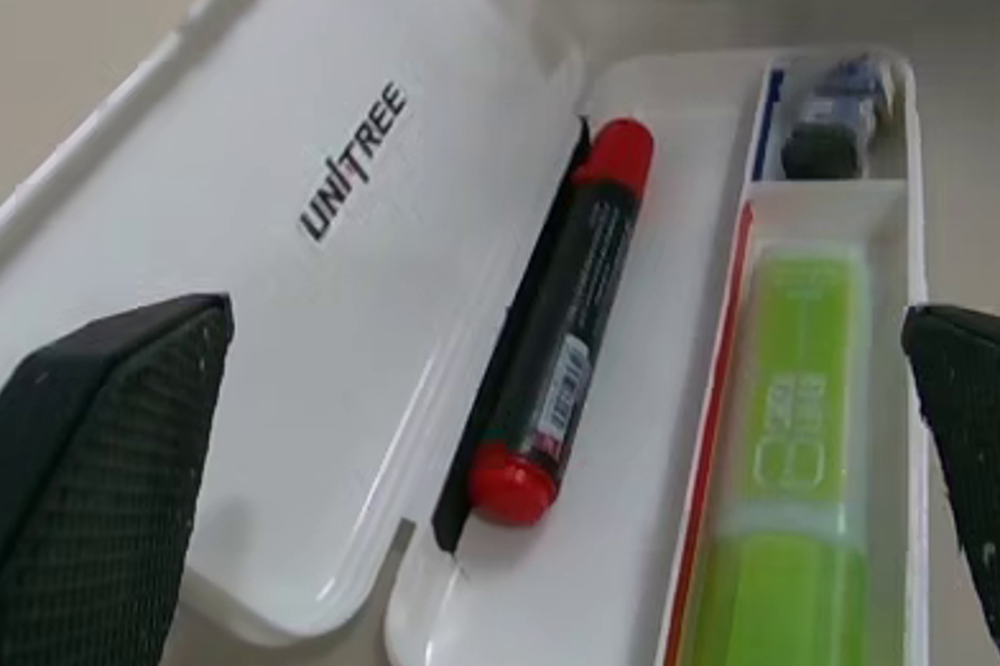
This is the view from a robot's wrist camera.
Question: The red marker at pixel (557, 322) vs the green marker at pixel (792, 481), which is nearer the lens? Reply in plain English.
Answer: The green marker is nearer.

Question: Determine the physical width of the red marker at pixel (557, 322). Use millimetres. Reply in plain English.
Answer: The red marker at pixel (557, 322): about 15mm.

